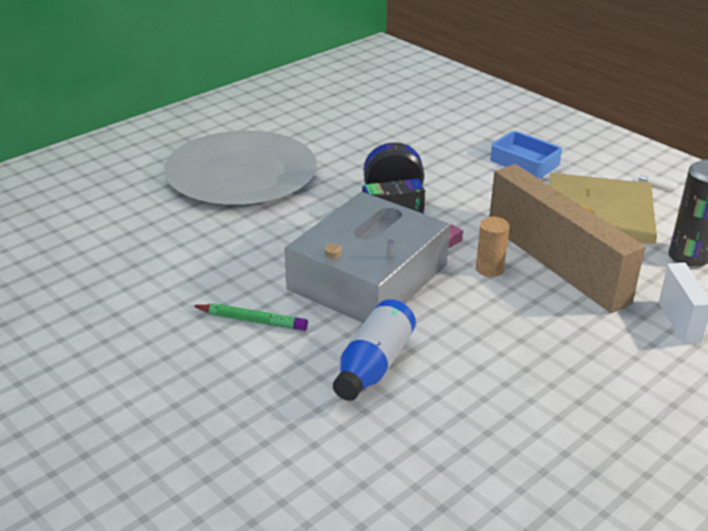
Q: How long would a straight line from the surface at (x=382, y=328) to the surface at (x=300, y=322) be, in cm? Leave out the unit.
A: 11.4
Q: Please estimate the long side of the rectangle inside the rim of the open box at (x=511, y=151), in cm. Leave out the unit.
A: 8.1
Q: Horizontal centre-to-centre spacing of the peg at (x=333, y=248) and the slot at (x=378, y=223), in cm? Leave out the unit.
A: 8.8
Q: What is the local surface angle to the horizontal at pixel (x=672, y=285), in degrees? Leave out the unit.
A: 90
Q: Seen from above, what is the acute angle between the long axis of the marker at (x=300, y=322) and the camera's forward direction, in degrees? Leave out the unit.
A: 76
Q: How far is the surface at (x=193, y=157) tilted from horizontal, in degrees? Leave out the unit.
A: 14
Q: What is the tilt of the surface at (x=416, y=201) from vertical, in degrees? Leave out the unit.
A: 0
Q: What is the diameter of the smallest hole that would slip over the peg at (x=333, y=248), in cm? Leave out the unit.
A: 2.0
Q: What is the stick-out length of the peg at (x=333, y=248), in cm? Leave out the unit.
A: 0.8
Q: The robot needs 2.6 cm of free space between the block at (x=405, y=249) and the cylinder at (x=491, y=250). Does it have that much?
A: Yes.
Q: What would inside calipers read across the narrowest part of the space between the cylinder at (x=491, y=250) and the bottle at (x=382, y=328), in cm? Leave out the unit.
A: 16.1
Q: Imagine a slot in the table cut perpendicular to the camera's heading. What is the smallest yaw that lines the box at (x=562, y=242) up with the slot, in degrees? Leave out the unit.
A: 57
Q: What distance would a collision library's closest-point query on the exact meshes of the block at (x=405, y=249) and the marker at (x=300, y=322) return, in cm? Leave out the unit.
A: 4.2
